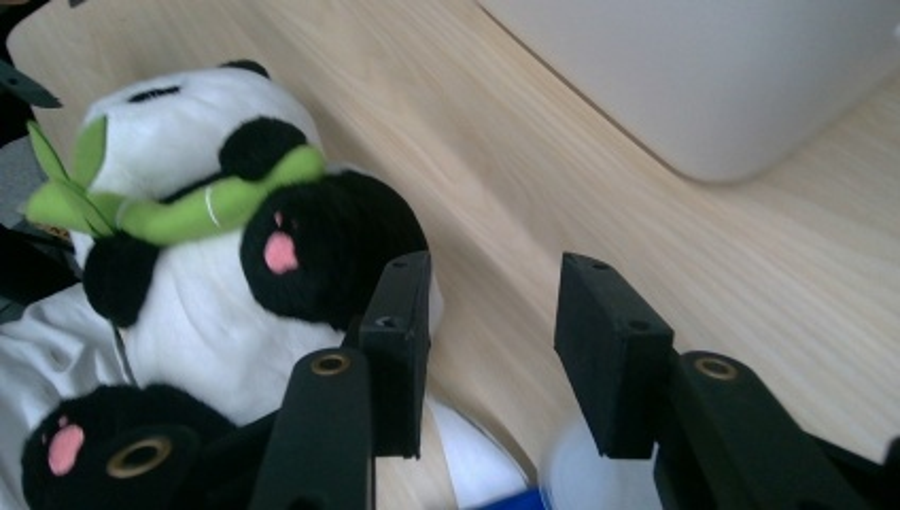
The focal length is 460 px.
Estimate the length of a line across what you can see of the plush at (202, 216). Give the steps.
True size ≈ 13.4 cm
Opposite edges: (109, 318), (302, 108)
Size in the image = √((302 − 109)² + (318 − 108)²) = 285 px
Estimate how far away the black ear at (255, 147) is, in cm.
19.0
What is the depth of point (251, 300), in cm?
17.3
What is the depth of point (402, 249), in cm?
18.0
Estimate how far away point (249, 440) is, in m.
0.06
